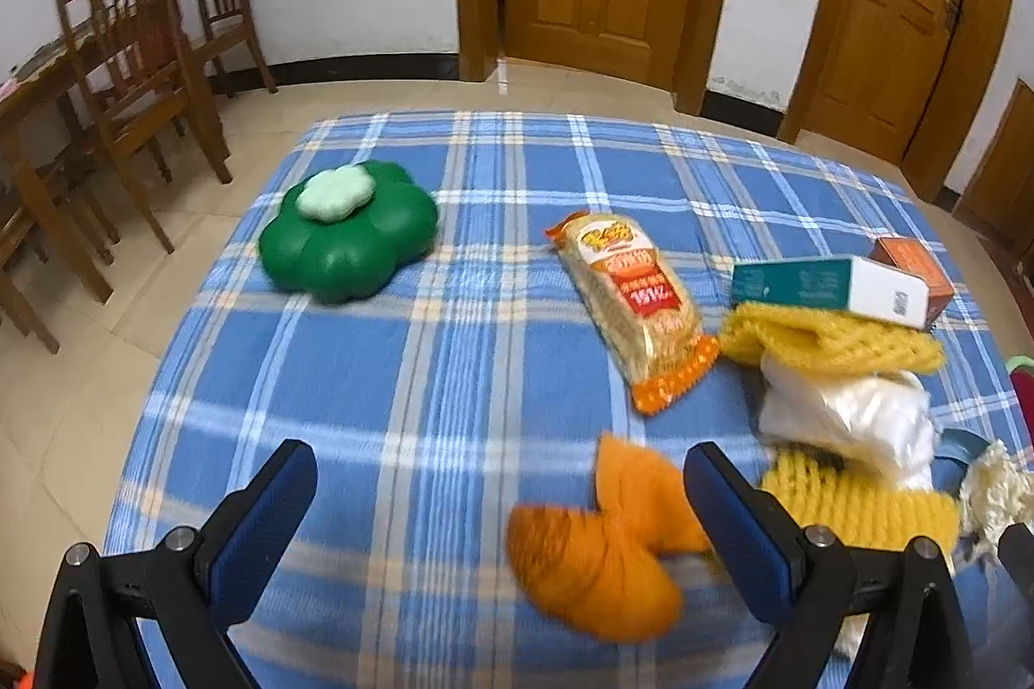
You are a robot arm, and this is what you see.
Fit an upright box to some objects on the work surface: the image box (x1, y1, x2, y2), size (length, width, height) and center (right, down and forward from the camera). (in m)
packaged snack: [546, 211, 718, 415]; [0.095, 0.045, 0.022]; [0.052, -0.018, 0.186] m

